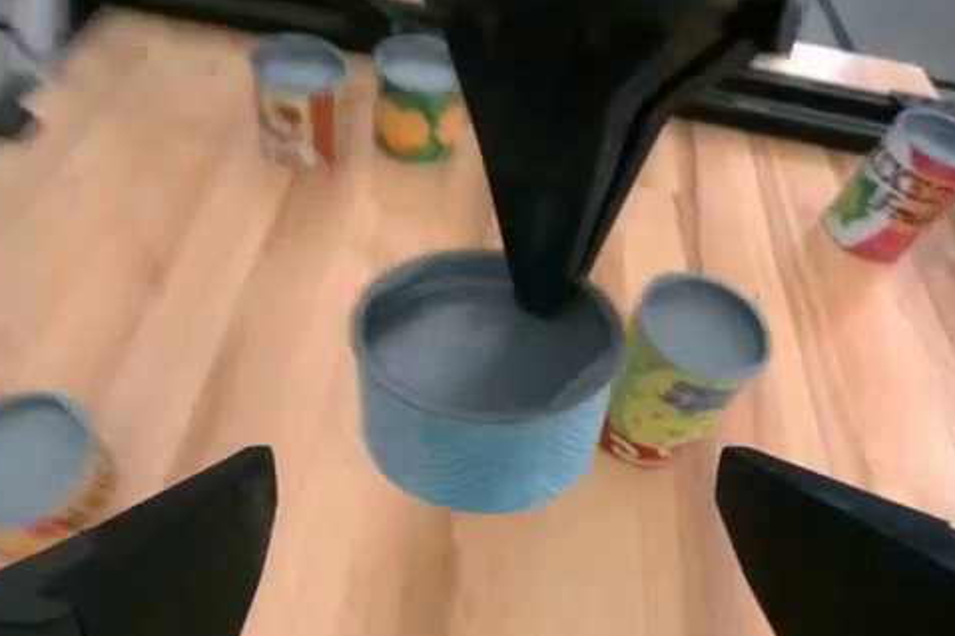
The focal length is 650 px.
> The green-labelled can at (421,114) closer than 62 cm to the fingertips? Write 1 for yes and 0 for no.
1
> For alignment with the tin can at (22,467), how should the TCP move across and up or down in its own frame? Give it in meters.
Left 0.191 m; down 0.084 m
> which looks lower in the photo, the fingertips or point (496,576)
Point (496,576)
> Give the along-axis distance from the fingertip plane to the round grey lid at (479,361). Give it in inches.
2.3 in
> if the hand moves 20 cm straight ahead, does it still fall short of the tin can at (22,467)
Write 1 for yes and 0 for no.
0
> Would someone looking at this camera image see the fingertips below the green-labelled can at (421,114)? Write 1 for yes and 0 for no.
1
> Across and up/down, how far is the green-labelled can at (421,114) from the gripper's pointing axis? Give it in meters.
Left 0.027 m; up 0.058 m
